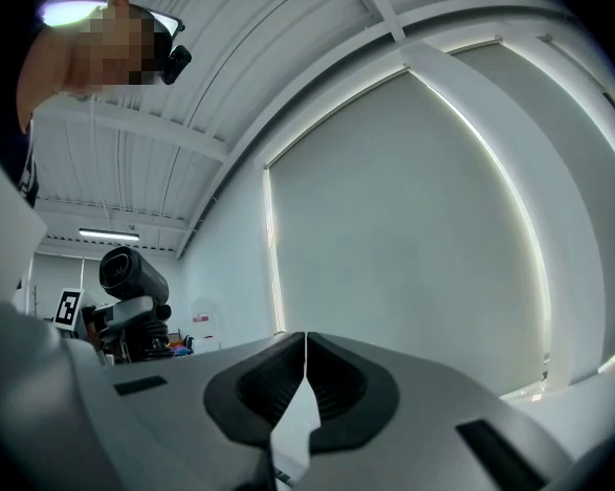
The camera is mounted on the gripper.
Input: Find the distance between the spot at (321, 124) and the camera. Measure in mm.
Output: Approx. 1275 mm.
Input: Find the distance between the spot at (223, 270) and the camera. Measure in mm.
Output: Approx. 1756 mm.
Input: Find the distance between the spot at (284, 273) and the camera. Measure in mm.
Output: Approx. 1268 mm.
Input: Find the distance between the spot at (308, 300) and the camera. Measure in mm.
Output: Approx. 1082 mm.
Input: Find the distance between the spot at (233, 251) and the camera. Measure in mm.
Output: Approx. 1636 mm.
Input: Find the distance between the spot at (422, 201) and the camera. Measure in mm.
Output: Approx. 726 mm.
